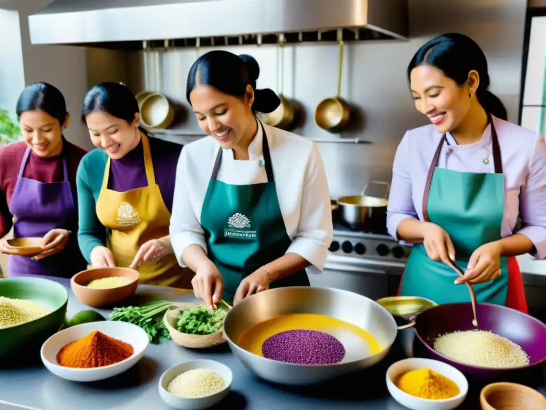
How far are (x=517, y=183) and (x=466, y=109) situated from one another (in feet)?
1.03

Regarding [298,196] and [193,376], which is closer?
[193,376]

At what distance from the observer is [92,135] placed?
1.79m

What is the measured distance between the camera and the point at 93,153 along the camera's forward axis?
196cm

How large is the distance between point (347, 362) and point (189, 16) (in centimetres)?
180

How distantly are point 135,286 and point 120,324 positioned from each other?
0.90 feet

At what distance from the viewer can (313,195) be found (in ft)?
5.31

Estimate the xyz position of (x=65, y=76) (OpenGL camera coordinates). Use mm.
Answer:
(-1368, 848, -3217)

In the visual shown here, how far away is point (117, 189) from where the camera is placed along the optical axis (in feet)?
6.30

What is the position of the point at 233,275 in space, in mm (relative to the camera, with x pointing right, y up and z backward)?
(-136, -240, -1670)

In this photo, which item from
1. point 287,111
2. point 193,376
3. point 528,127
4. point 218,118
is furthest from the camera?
point 287,111

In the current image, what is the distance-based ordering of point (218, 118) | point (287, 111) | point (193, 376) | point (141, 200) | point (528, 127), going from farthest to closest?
point (287, 111) → point (528, 127) → point (141, 200) → point (218, 118) → point (193, 376)

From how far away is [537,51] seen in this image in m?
2.54

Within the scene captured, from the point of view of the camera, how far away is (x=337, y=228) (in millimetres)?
2855

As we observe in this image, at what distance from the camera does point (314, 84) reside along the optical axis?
3186 mm

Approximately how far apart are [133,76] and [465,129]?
2.73 meters

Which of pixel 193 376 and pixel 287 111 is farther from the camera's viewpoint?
pixel 287 111

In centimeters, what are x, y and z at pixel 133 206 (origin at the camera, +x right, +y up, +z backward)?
(-55, -1, -191)

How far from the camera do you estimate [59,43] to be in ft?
8.43

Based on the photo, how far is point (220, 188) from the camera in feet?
5.37

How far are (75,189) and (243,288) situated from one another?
43.2 inches

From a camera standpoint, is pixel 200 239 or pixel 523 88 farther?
pixel 523 88

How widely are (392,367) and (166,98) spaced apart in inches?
114
